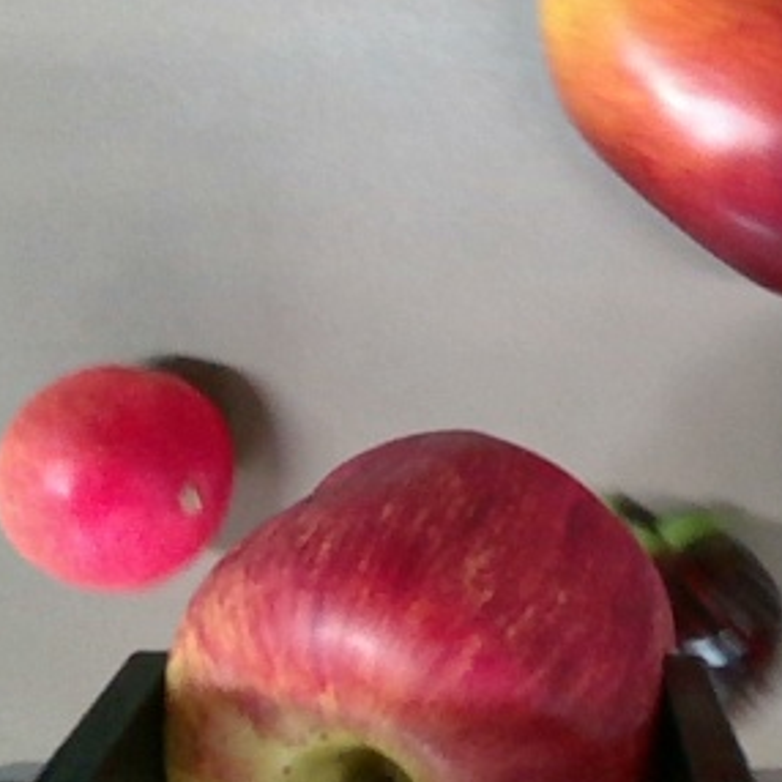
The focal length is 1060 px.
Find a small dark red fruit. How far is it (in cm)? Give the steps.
Location: (725, 600)
Endpoints: (676, 507), (762, 687)
Span in the image = √((762 − 676)² + (687 − 507)²) = 199 px
Physical span ≈ 5.7 cm
Depth = focal length × physical span ÷ span in the image = 1060 × 5.7 ÷ 199 = 30.4 cm
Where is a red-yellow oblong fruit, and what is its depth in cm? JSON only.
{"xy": [728, 88], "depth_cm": 24.6}
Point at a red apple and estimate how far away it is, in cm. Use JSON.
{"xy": [419, 731], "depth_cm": 12.1}
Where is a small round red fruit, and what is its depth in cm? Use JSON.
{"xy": [110, 477], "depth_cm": 33.5}
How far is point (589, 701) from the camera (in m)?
0.125
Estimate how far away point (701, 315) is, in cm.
31.7
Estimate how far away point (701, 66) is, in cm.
24.8
